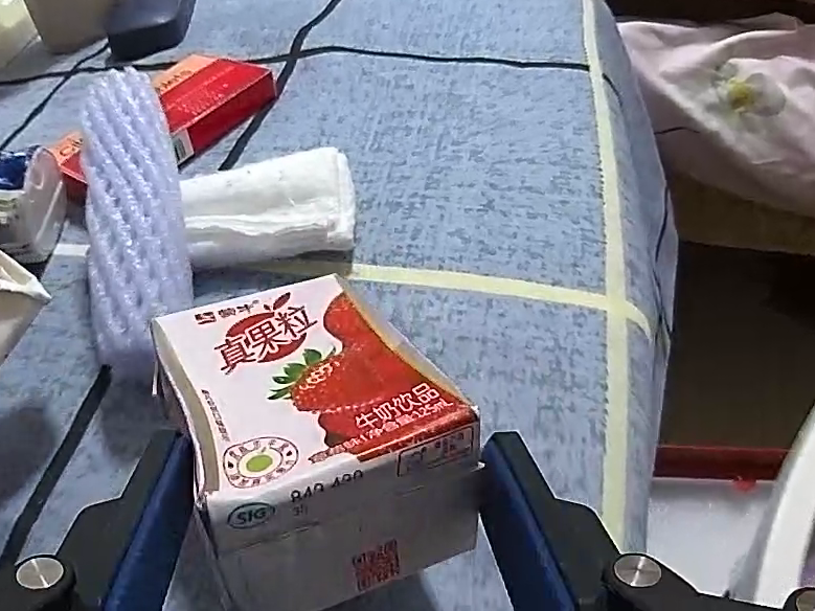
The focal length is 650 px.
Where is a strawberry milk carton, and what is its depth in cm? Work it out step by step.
Location: (335, 451)
Endpoints: (196, 476), (464, 400)
Size in the image = √((464 − 196)² + (476 − 400)²) = 279 px
Physical size ≈ 4.7 cm
Distance = focal length × physical size ÷ size in the image = 650 × 4.7 ÷ 279 = 10.9 cm
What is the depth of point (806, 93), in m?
0.40
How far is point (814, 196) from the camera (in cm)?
41.0
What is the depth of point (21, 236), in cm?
23.7
